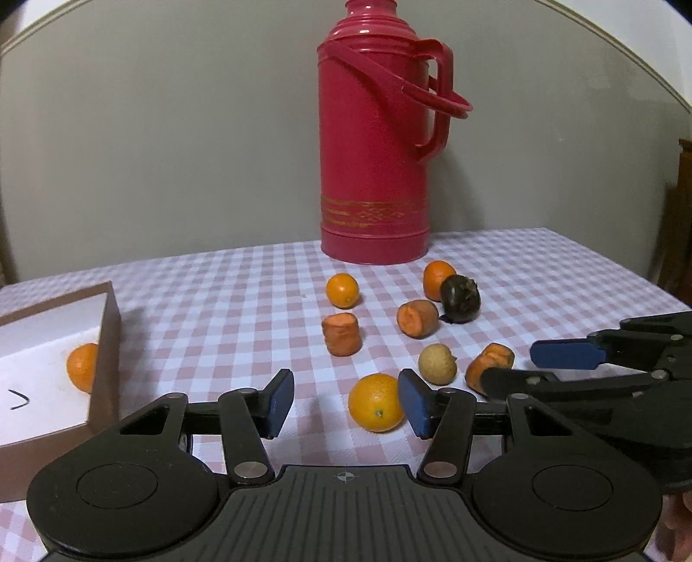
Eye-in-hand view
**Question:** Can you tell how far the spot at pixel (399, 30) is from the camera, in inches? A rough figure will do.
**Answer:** 11 inches

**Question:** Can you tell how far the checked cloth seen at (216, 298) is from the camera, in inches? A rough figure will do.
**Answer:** 13 inches

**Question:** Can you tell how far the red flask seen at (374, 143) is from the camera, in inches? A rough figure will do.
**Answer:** 13 inches

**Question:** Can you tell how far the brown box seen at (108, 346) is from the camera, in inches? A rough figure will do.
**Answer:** 8 inches

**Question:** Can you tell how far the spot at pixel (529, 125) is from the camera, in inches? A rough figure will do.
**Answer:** 19 inches

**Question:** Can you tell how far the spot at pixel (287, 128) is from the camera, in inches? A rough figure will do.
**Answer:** 18 inches

